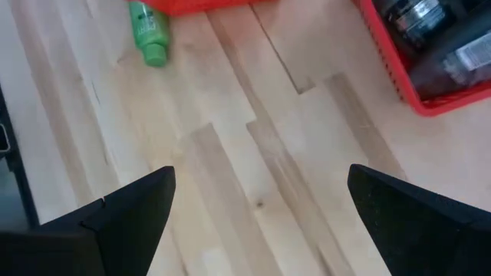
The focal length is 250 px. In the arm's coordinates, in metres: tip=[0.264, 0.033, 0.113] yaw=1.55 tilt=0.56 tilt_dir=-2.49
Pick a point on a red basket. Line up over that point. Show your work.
Red basket: pixel (432, 107)
Spot straight below the gripper: (305, 167)
Gap right in the image ≈ 0.082 m
Gap up in the image ≈ 0.040 m
Image right, in the arm's axes = (cos(yaw), sin(yaw)) = (cos(1.55), sin(1.55)) = (0.021, 1.000)
Image up, in the arm's axes = (-sin(yaw), cos(yaw)) = (-1.000, 0.021)
Move = gap right × image right + gap up × image up = 0.082 × (0.021, 1.000) + 0.040 × (-1.000, 0.021) = (-0.038, 0.083) m
Goal = tip + move = (0.264, 0.033) + (-0.038, 0.083) = (0.226, 0.116) m
Distance to move = √((-0.038)² + 0.083²) = 0.091 m
Lined up already (within 0.02 m)? 0.091 ≥ 0.02, so no
